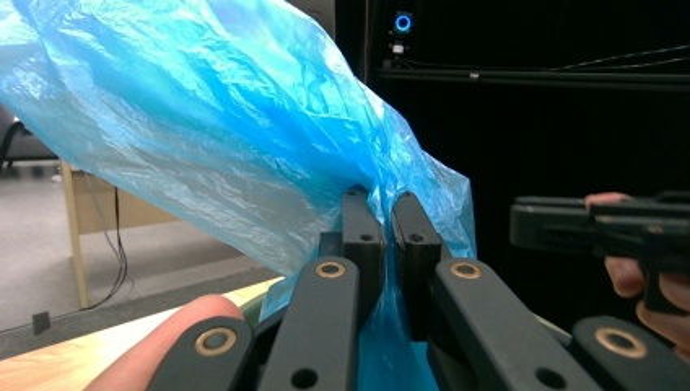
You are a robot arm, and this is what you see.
1. What is the depth value of pixel (236, 276)? Answer in centimetres. Leave out the unit.
182.0
2. How far does the camera sit from pixel (363, 59)? Answer in centimetres. Leave out the unit.
149.1
3. Report the depth value at pixel (375, 173). Answer in centimetres. Leave out the unit.
11.4
4. What depth would a depth sensor at the camera report for pixel (127, 26)? Answer in centimetres. Leave out the unit.
12.6
